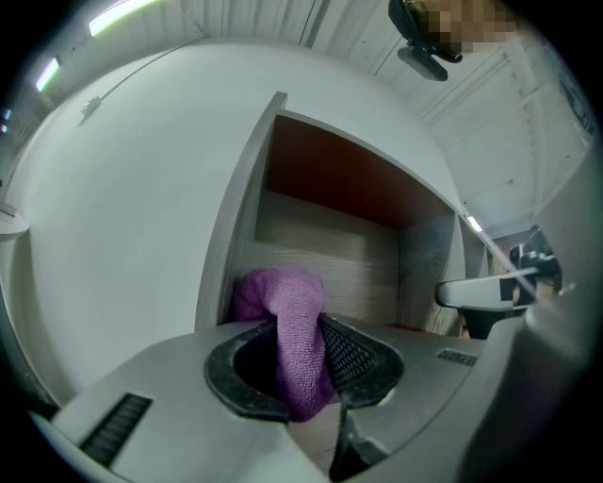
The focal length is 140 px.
Operator: please estimate depth for the cloth at x=287, y=302
Robot: 8.0 centimetres
Operator: what is distance between the cloth at x=287, y=302 and the spot at x=262, y=143
Robot: 10.7 centimetres
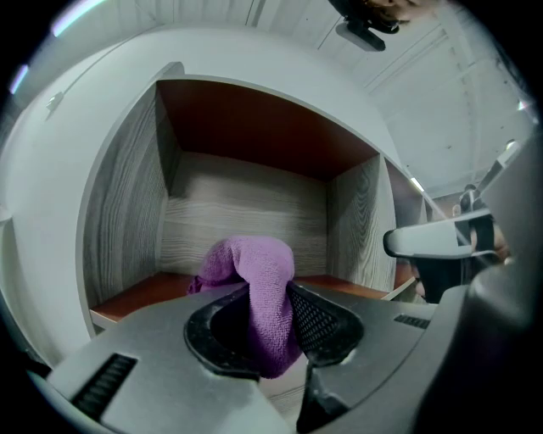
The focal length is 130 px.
Operator: please estimate depth for the spot at x=366, y=113
Robot: 44.9 centimetres
Operator: what is distance between the purple cloth at x=254, y=258 and the spot at x=200, y=157
Robot: 20.7 centimetres
